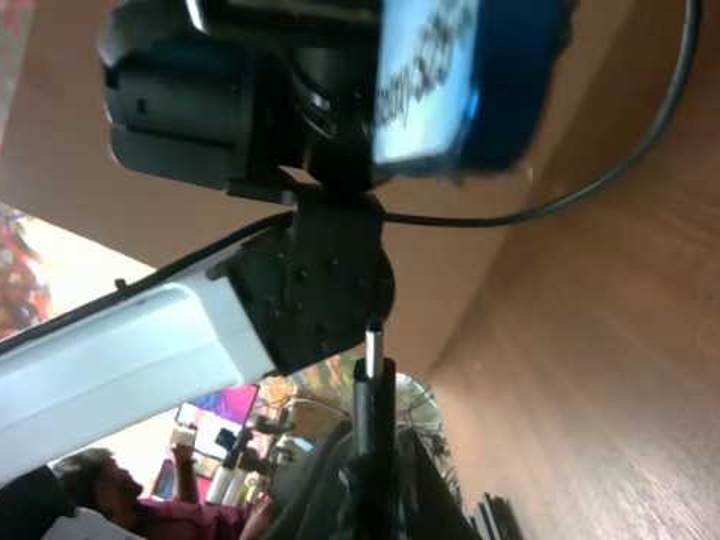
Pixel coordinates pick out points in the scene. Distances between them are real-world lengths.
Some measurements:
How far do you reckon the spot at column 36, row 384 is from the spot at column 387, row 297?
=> ~15.9 cm
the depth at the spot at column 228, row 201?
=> ~76.9 cm
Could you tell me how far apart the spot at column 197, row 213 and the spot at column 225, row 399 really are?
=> ~188.8 cm
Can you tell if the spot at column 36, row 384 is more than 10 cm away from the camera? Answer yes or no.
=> yes
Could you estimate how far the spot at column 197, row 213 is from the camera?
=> ~78.0 cm
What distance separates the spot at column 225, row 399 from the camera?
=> ~246.8 cm
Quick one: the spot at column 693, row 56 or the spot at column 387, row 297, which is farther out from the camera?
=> the spot at column 693, row 56
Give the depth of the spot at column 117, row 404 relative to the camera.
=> ~22.4 cm
